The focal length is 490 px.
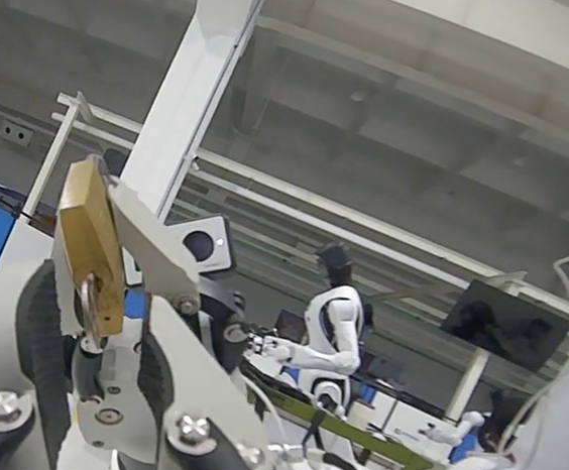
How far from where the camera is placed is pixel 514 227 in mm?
9942

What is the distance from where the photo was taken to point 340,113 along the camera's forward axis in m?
9.292

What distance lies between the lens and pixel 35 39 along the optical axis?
8.811 metres

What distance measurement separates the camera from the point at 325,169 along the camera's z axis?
31.053ft

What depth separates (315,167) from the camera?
944.3cm

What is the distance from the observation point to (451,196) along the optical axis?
9791 mm

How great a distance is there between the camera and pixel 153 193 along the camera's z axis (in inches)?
264.68
